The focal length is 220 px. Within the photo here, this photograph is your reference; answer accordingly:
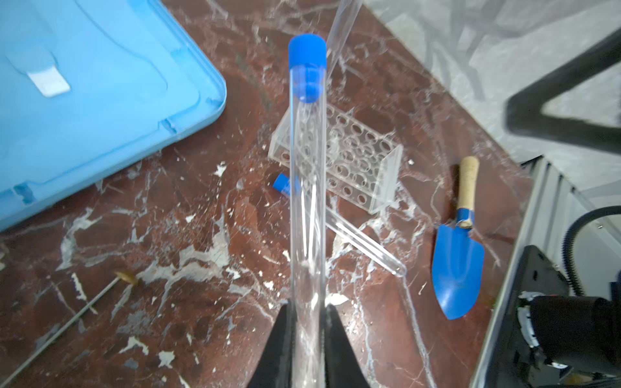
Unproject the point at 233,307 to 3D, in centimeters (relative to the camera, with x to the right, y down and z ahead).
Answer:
(-6.1, 8.6, 17.6)

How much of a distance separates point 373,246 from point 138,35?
0.33 meters

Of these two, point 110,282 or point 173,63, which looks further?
point 173,63

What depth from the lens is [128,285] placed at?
16.1 cm

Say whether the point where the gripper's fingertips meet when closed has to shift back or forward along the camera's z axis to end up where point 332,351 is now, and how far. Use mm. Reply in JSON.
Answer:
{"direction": "back", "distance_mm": 27}

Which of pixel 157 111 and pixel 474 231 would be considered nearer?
pixel 157 111

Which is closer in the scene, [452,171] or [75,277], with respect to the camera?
[75,277]

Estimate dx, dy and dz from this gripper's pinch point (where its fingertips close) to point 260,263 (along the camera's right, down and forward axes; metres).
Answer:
(-0.043, 0.008, 0.100)

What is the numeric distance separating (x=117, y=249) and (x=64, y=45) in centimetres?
19.1

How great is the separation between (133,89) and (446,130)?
0.42 meters

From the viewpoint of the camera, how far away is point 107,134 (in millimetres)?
187

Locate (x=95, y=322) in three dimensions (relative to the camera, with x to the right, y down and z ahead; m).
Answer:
(-0.146, 0.082, 0.148)

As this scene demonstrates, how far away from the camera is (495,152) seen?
1.230 feet

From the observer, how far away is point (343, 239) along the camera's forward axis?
0.23 meters

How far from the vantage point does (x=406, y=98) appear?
349mm

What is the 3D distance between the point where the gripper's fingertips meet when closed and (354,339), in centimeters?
13.2

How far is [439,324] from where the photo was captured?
22.7 centimetres

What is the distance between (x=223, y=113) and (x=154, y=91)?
64mm

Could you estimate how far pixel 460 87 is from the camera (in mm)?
446

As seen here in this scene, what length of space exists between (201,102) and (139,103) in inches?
2.09

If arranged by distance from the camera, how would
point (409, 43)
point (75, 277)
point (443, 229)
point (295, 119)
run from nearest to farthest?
1. point (295, 119)
2. point (75, 277)
3. point (443, 229)
4. point (409, 43)

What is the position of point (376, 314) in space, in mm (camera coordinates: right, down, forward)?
(65, 110, 210)

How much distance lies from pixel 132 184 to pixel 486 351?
0.38 m

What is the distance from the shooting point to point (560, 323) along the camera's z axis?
0.22 m

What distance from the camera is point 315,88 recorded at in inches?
3.38

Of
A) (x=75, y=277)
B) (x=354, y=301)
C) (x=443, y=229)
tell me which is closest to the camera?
(x=75, y=277)

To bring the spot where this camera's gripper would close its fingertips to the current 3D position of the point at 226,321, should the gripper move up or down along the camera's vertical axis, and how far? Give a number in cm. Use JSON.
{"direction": "down", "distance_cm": 4.3}
